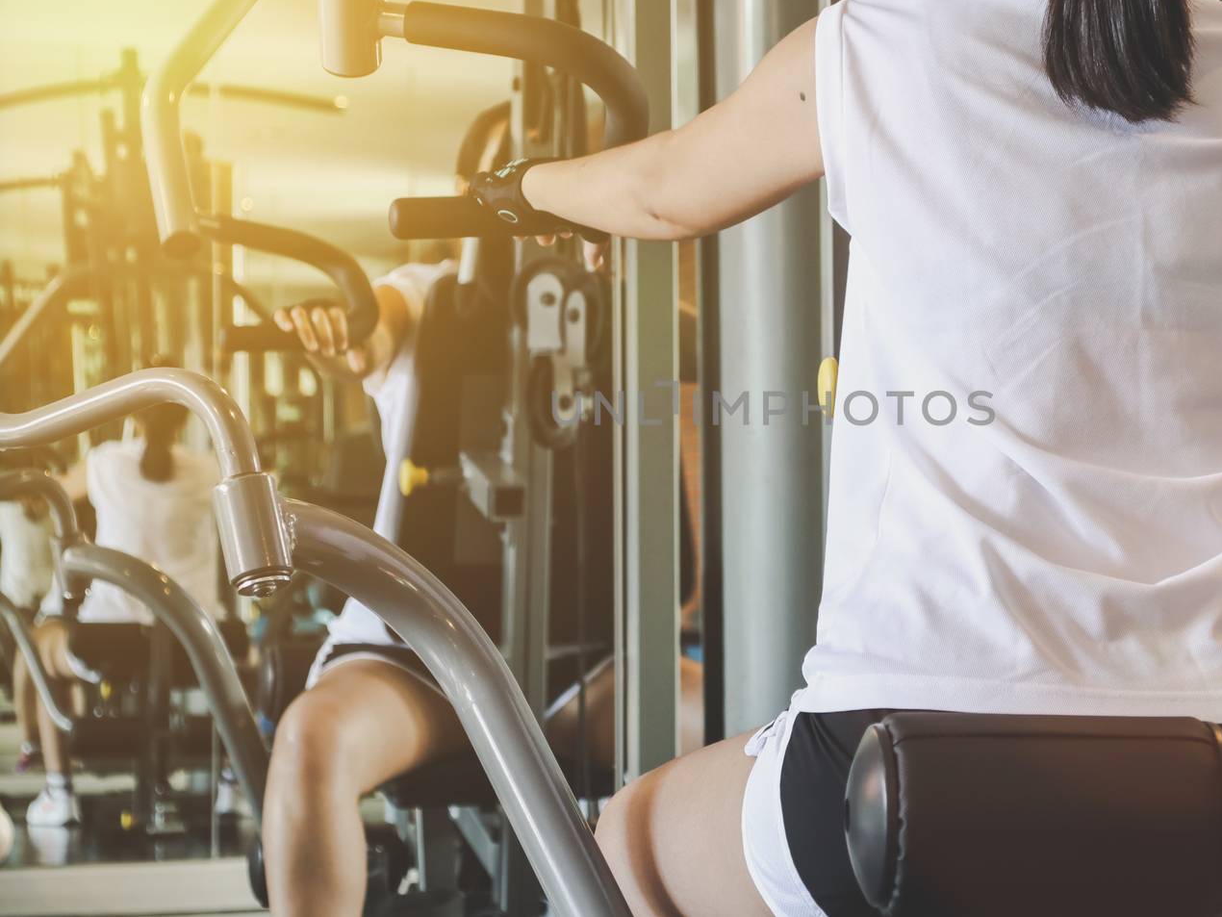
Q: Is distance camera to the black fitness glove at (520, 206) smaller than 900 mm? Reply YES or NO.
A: NO.
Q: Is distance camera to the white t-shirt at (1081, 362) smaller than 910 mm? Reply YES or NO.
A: NO.
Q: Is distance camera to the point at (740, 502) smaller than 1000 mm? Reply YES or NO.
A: NO.
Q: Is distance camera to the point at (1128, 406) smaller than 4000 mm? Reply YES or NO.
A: YES.
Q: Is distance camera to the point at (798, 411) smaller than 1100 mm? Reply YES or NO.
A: NO.
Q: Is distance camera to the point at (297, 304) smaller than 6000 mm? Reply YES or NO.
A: YES.
